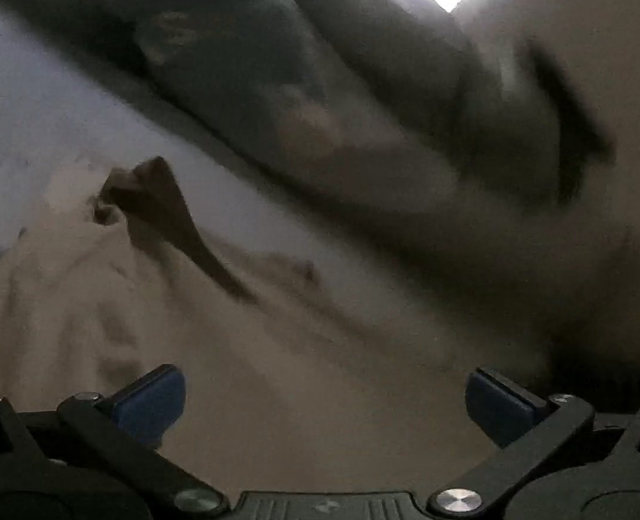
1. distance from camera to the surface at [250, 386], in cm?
roughly 21.4 centimeters
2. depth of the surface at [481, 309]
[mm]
roughly 675 millimeters
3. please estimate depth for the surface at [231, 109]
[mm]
roughly 539 millimeters
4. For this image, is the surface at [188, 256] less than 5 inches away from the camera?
no
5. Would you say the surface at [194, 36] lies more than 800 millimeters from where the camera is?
no
